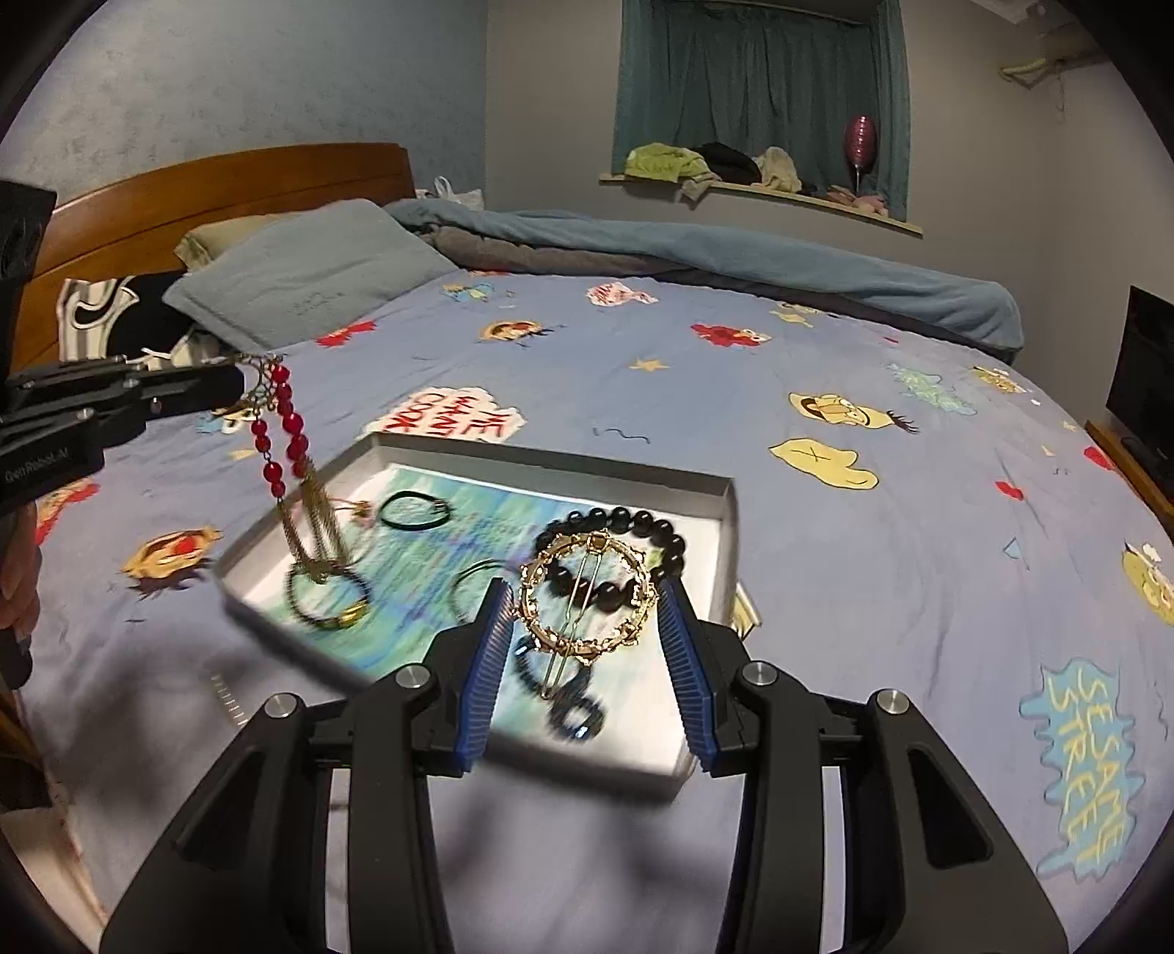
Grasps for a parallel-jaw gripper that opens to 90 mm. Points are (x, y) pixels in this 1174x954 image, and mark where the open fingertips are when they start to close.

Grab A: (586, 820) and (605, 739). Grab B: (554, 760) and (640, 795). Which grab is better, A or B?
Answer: A

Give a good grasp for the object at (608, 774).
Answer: [[574, 802], [590, 748]]

